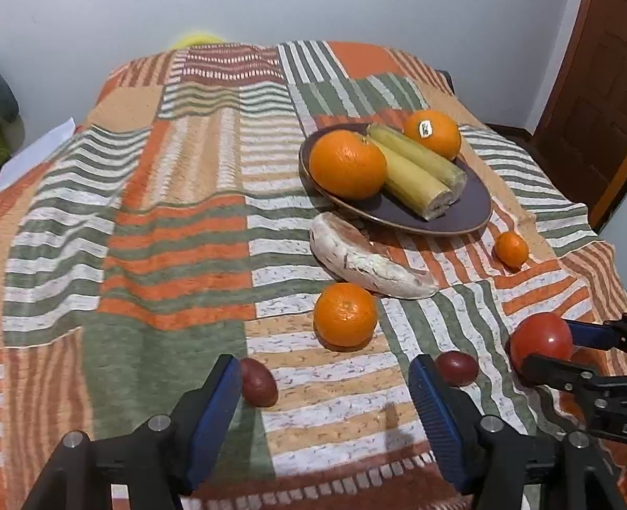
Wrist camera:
lens-to-spot at (286,417) distance: 146 millimeters
front-most of the spot at (313,53), the spot at (342,287): The spot at (342,287)
the spot at (437,415) depth (from camera): 78 millimeters
the spot at (109,189) range from camera: 254 millimeters
distance the spot at (342,287) to the spot at (363,438): 84 millimeters
viewer distance to the spot at (320,305): 175 millimeters
